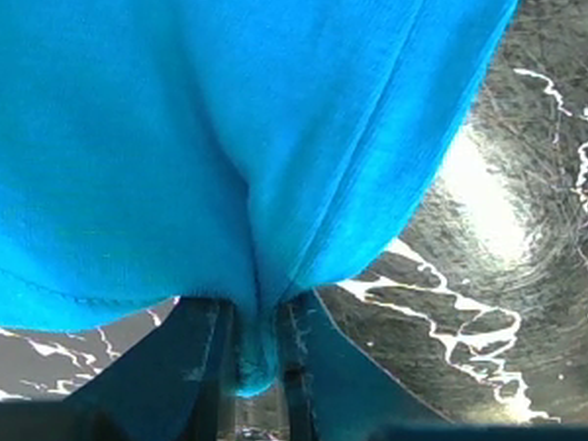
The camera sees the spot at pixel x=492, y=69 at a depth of 15.3 cm.
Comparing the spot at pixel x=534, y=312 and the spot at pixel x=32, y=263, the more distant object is the spot at pixel x=534, y=312.
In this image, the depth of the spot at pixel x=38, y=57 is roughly 12.7 cm.
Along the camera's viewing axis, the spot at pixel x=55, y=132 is 13.4 cm out.
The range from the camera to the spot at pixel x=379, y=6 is 11.9 cm.
